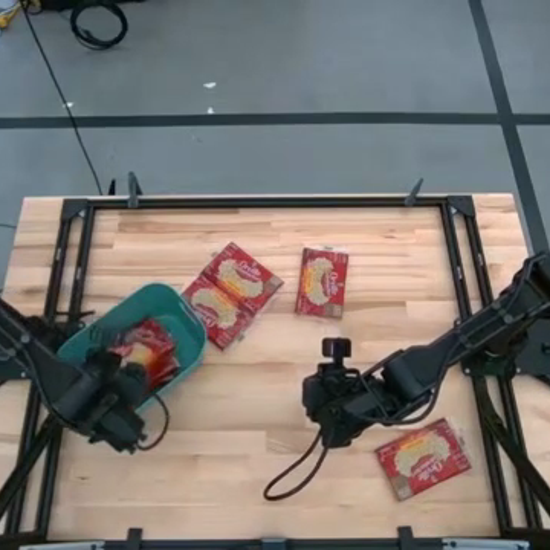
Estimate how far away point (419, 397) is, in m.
0.666
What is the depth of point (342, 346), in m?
0.823
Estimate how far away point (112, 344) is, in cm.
79.6
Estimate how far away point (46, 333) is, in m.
0.889
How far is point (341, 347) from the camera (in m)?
0.821
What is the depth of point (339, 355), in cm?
81.7
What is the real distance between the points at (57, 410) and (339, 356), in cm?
44.0
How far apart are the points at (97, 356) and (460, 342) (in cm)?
56.9
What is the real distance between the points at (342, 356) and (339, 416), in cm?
15.6
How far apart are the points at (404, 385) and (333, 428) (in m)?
0.117
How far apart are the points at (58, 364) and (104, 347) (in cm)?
16.5
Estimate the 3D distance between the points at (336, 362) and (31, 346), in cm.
47.3
